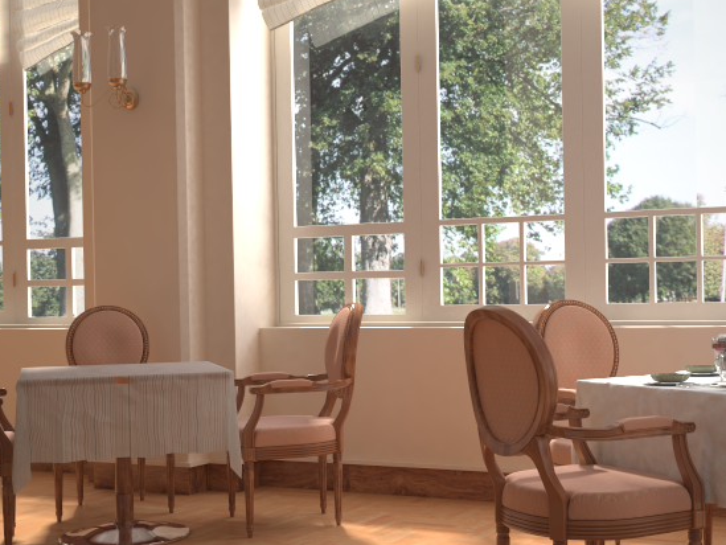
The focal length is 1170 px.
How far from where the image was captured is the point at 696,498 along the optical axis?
123 inches

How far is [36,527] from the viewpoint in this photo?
508 centimetres

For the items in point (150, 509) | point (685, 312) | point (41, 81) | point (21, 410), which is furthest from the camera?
point (41, 81)

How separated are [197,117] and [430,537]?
248 centimetres

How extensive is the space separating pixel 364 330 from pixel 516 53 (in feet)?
4.91

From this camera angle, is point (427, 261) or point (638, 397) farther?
point (427, 261)

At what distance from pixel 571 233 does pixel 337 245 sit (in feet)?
4.11

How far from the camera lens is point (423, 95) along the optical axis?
5.69 meters

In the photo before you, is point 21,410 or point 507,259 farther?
point 507,259

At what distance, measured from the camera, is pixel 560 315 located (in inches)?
170

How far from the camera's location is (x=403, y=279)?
18.9ft

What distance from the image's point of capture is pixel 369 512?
5.17m

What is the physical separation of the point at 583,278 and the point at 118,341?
2221 millimetres

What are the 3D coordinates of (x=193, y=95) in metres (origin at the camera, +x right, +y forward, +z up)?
(-0.83, 5.88, 0.87)

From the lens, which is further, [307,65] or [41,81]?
[41,81]

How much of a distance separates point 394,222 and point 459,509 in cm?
146

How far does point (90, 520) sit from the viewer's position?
17.0 feet

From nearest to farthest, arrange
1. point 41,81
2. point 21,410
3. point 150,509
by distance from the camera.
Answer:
point 21,410, point 150,509, point 41,81

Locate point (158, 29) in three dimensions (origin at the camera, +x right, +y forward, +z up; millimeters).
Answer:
(-998, 5873, 1187)

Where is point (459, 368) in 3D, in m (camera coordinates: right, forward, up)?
(0.45, 5.42, -0.45)

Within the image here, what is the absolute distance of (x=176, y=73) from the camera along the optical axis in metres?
5.82

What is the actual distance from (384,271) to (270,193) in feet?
2.52

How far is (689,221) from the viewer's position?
5.04 metres
